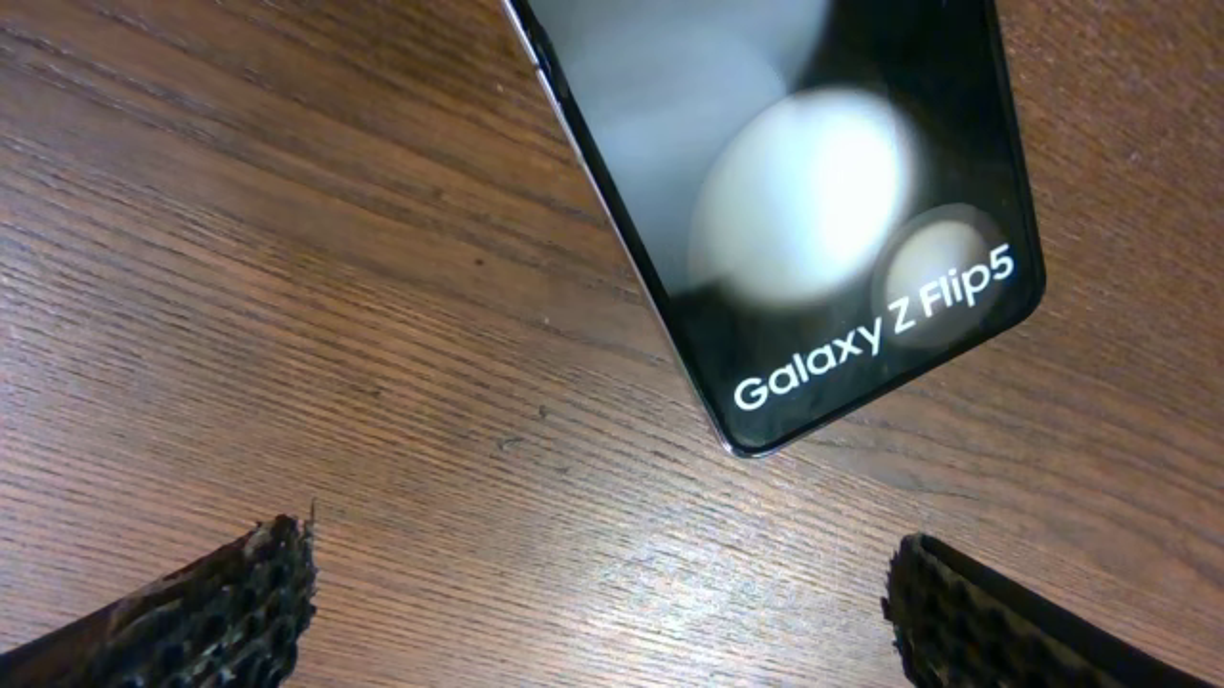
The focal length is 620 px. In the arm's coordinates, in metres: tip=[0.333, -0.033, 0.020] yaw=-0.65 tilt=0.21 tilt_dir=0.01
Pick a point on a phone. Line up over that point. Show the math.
Phone: at (792, 130)
Going straight down, the gripper lands at: (579, 457)
Offset right in the picture ≈ 0.036 m
Offset up in the picture ≈ 0.064 m
Picture right, in the arm's axes = (cos(yaw), sin(yaw)) = (cos(-0.65), sin(-0.65)) = (0.796, -0.605)
Picture up, in the arm's axes = (-sin(yaw), cos(yaw)) = (0.605, 0.796)
Move = offset right × picture right + offset up × picture up = 0.036 × (0.796, -0.605) + 0.064 × (0.605, 0.796) = (0.067, 0.029) m
Target = tip + move = (0.333, -0.033) + (0.067, 0.029) = (0.400, -0.004) m
Distance to move = √(0.067² + 0.029²) = 0.073 m
Lined up before moving (within 0.02 m)? 0.073 ≥ 0.02, so no
